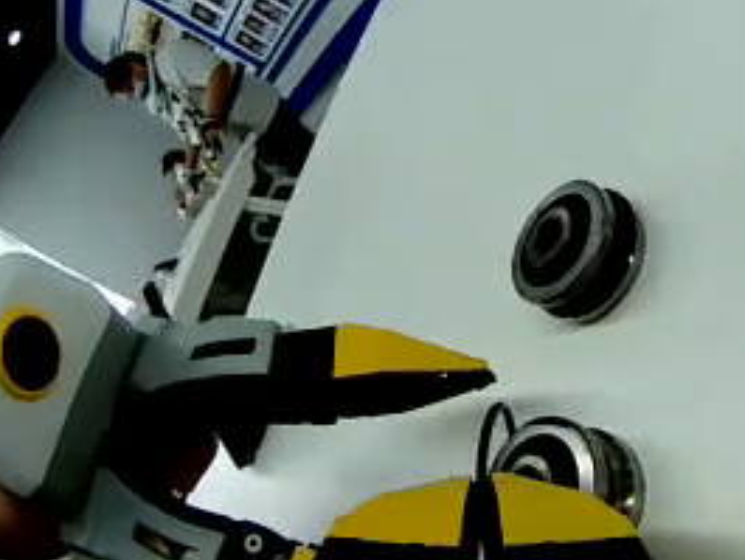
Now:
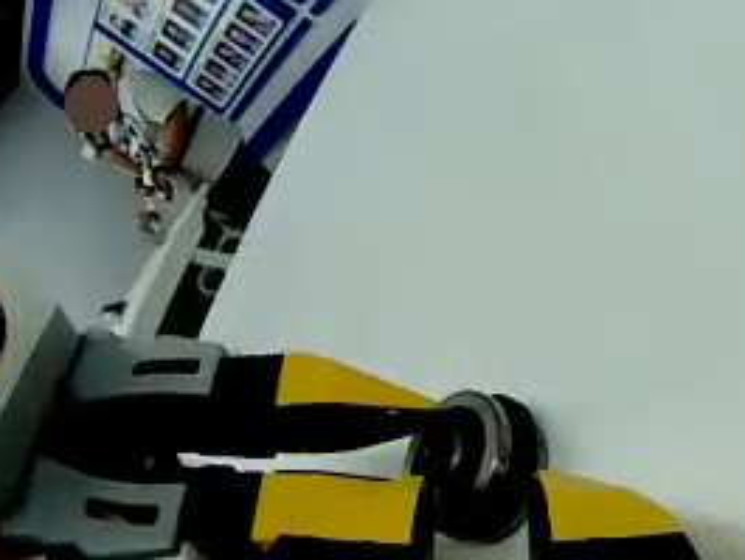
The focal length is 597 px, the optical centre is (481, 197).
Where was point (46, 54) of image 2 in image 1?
[82, 25]
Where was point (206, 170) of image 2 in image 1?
[253, 121]
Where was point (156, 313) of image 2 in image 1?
[209, 268]
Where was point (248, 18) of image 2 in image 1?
out of view
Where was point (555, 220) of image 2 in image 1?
[621, 65]
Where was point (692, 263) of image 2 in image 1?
[744, 70]
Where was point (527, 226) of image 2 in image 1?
[595, 75]
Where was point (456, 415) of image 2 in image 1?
moved
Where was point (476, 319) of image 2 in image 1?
[556, 156]
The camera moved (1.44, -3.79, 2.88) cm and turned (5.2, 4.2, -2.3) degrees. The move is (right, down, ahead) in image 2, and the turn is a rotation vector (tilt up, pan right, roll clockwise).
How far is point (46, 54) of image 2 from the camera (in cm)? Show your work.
Same point in image 1: (82, 25)
Lens distortion: too large to triangulate
Depth ≈ 334.7 cm
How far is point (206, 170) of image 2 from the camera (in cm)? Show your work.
Same point in image 1: (253, 121)
Lens distortion: too large to triangulate
Depth ≈ 226.4 cm
